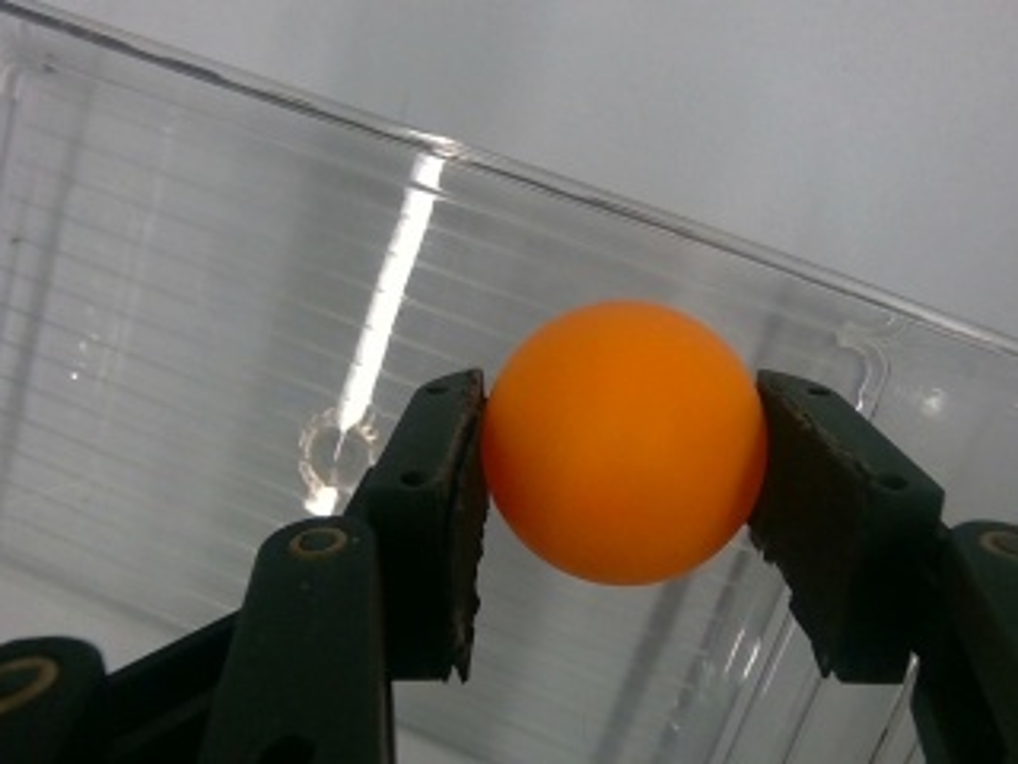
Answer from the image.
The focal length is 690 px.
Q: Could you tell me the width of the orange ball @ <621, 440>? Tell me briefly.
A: The breadth of the orange ball @ <621, 440> is about 0.035 m.
